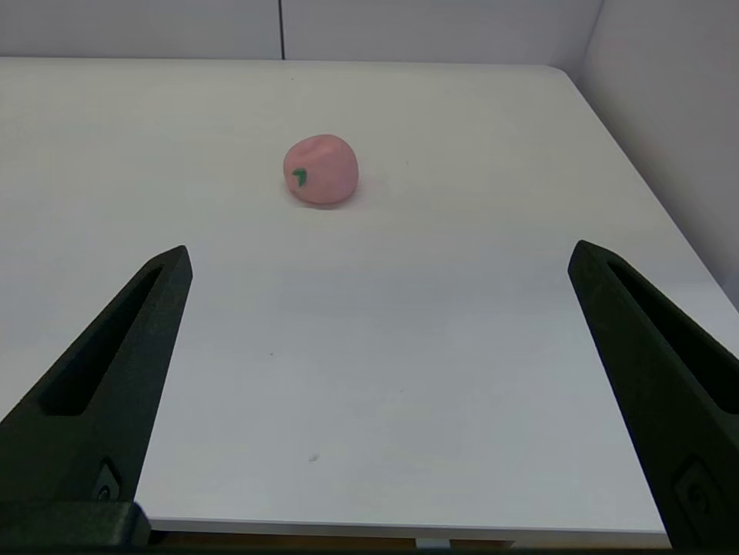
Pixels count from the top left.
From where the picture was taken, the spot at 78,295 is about 33 cm away.
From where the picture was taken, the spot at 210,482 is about 24 cm away.
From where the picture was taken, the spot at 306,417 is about 27 cm away.
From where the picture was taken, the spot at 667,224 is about 43 cm away.
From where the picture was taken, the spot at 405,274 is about 37 cm away.
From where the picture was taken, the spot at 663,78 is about 50 cm away.
